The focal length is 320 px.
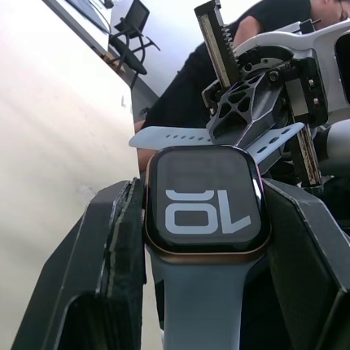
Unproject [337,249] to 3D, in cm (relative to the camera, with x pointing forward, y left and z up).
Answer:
(6.3, -3.2, -1.5)

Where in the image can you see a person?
(194, 80)

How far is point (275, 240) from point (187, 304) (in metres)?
0.030

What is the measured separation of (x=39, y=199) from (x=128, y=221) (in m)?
0.200

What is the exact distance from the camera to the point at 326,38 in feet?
0.527

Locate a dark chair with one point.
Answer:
(127,30)

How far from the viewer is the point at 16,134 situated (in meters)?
0.282

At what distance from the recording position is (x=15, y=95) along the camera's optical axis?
32.2 centimetres

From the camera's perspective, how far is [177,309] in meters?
0.091

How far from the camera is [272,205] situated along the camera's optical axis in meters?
0.088

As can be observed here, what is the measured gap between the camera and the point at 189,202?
3.51 inches

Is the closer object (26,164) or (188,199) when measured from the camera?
(188,199)

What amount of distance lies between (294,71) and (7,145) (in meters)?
0.225

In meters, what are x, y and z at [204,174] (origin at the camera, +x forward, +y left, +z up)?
(0.097, -0.009, 0.000)

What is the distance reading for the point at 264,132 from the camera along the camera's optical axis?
0.133 metres

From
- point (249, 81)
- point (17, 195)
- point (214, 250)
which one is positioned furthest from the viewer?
point (17, 195)

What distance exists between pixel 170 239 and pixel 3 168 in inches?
8.13

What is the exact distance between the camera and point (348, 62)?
15.5cm

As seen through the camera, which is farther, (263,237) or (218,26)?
(218,26)
